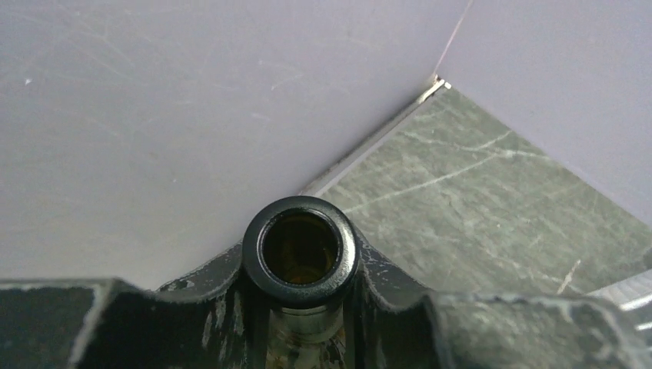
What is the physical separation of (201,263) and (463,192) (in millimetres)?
336

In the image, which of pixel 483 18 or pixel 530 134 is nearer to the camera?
pixel 483 18

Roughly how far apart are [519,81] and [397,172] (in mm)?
218

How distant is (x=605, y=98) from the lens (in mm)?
399

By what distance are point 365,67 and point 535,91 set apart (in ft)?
0.894

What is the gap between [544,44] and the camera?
0.413m

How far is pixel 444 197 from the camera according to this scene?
43.2 centimetres

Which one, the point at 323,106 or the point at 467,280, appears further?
the point at 467,280

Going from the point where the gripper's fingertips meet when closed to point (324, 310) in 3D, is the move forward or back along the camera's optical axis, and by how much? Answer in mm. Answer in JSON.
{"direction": "back", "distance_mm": 55}

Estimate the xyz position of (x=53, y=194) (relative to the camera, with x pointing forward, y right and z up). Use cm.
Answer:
(16.8, -13.9, -0.4)

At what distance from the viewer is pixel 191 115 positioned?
204 millimetres

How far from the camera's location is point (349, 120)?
1.320ft

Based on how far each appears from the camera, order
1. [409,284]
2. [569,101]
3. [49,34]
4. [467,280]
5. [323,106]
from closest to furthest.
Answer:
[409,284] → [49,34] → [323,106] → [467,280] → [569,101]

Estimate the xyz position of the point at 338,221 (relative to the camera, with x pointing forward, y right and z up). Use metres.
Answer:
(0.105, 0.004, -0.011)

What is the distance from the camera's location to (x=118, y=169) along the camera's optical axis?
18.8 centimetres

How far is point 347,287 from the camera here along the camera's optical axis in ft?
0.276

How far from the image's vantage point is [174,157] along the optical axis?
217 millimetres

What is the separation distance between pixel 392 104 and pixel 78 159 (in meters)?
0.411

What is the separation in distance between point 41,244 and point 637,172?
60.5 centimetres

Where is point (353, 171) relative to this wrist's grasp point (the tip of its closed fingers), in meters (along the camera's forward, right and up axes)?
(0.289, 0.043, 0.037)

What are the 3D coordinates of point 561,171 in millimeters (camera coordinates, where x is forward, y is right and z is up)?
(470, 338, 21)

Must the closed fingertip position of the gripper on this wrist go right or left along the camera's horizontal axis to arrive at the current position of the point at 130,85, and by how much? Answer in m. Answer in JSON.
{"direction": "left", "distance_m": 0.089}

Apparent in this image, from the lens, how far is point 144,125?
182mm

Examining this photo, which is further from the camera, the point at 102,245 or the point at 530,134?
the point at 530,134

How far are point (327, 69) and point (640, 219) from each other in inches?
18.57

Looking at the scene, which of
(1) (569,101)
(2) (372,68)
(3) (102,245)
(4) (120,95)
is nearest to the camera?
(4) (120,95)

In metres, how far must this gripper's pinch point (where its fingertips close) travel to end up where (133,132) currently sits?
0.113
